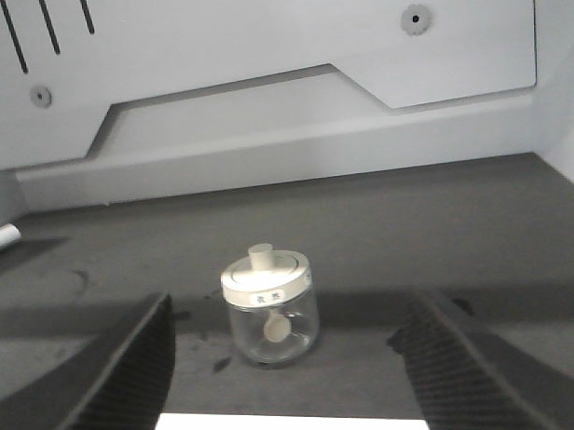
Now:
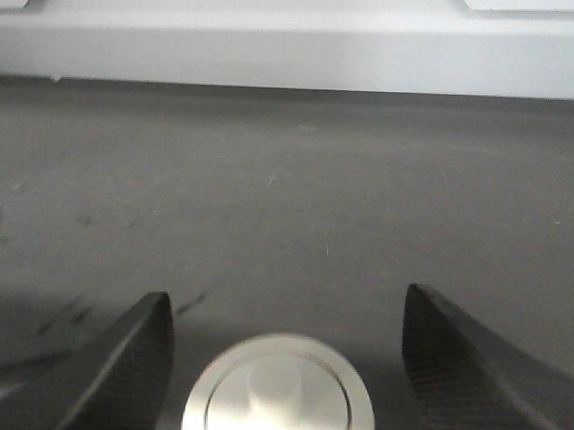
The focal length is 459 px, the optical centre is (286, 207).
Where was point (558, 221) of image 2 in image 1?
[454, 219]
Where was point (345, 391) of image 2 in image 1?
[296, 259]
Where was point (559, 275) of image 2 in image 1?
[448, 242]
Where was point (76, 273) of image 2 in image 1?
[145, 289]
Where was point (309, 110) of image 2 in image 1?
[293, 192]
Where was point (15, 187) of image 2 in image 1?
[93, 260]
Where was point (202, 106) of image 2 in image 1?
[216, 201]
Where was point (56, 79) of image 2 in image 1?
[107, 204]
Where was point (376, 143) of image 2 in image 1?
[340, 201]
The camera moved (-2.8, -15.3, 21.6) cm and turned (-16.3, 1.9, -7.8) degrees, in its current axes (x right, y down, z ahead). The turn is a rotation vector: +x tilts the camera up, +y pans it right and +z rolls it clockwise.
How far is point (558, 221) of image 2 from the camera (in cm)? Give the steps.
Match in image 1: (454, 219)
Lens distortion: small
Without the rotation = (454, 219) rotated by (16.3, -1.9, 7.8) degrees = (447, 109)
Shift in y = 109 - 221 = -112 px
Pixels from centre = 109 - 207 = -98 px
Depth = (focal length * move down - pixels from centre * move ahead) / shift = (459 * (-15.3) - (-98) * 21.6) / (-112) = (-7022.7 - (-2116.8)) / (-112) = -4905.9 / (-112) = 43.8 cm
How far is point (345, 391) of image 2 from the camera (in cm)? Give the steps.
Match in image 1: (296, 259)
Lens distortion: small
Without the rotation = (296, 259) rotated by (16.3, -1.9, 7.8) degrees = (283, 128)
Shift in y = 128 - 391 = -263 px
Pixels from centre = 128 - 207 = -79 px
Depth = (focal length * move down - pixels from centre * move ahead) / shift = (459 * (-15.3) - (-79) * 21.6) / (-263) = (-7022.7 - (-1706.4)) / (-263) = -5316.3 / (-263) = 20.2 cm
